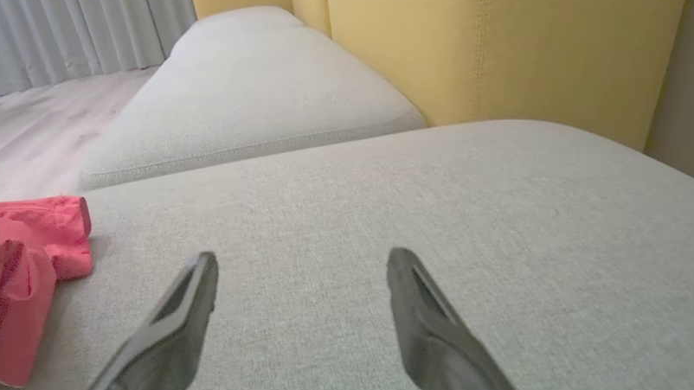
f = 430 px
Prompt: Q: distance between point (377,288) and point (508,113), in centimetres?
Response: About 47.2 cm apart.

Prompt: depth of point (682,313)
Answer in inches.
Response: 9.0 in, roughly.

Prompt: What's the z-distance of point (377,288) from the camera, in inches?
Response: The depth is 9.8 in.

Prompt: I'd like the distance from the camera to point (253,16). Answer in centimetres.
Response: Maybe 207.5 cm.

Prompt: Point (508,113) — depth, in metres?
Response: The camera is 0.639 m from point (508,113).

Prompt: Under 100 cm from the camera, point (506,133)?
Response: yes

